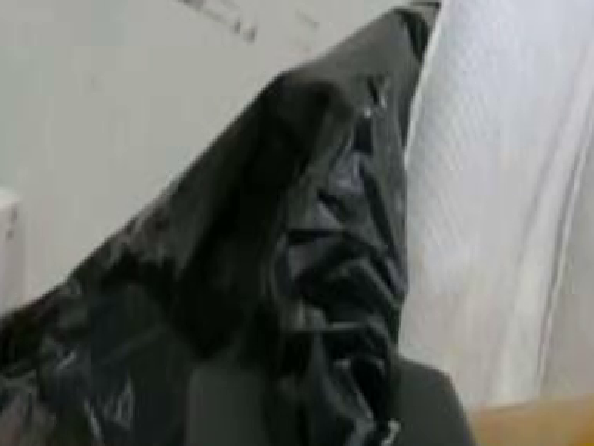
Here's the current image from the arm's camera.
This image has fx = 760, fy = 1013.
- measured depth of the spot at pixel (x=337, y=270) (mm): 114
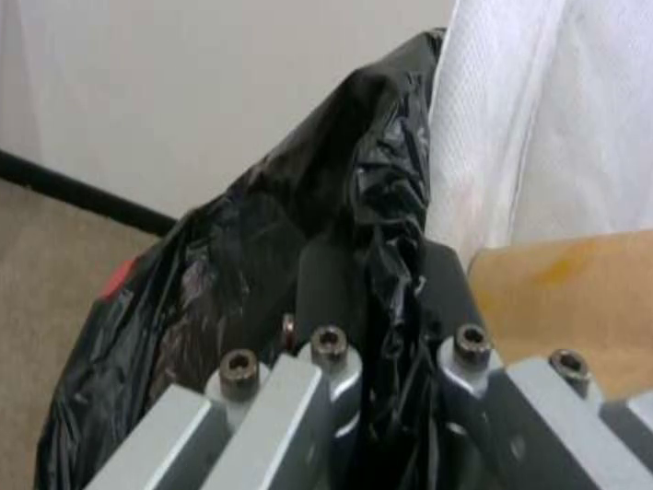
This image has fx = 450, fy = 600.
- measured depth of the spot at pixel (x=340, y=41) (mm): 1011
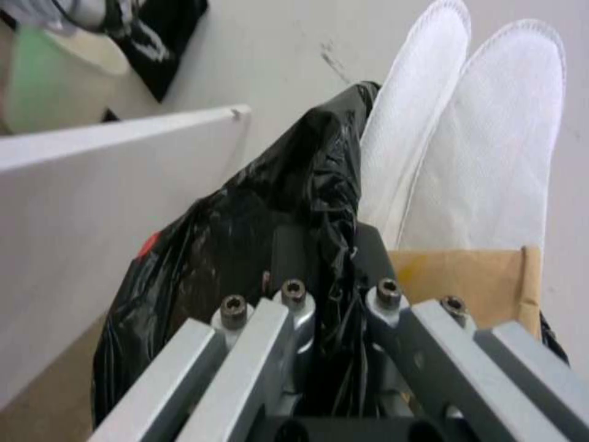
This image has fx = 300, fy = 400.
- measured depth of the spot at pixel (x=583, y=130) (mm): 839
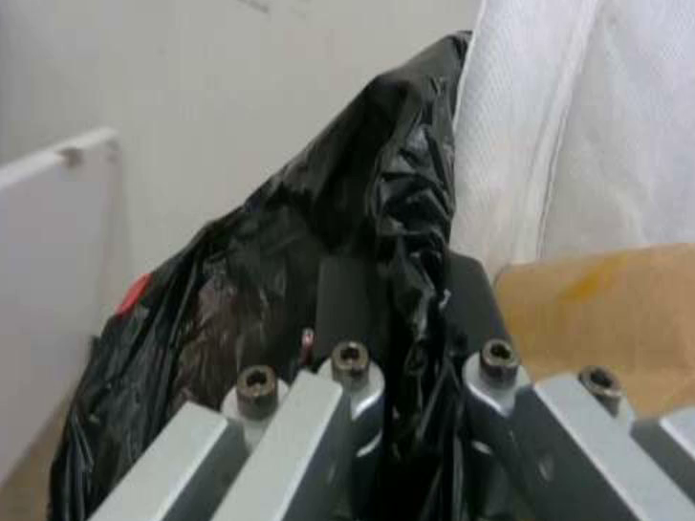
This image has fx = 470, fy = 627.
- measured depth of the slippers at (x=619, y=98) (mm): 165
